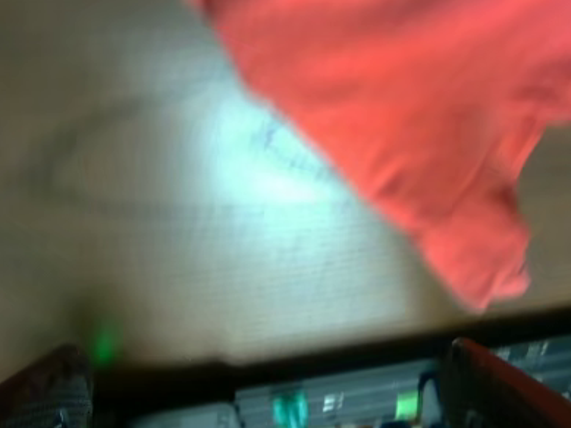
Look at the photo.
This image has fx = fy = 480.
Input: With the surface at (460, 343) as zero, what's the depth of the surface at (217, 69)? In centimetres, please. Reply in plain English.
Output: Something like 11.5 centimetres.
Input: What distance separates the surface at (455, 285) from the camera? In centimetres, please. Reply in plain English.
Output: Roughly 28.4 centimetres from the viewpoint.
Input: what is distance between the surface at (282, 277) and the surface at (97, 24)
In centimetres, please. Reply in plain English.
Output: ~16.9 centimetres
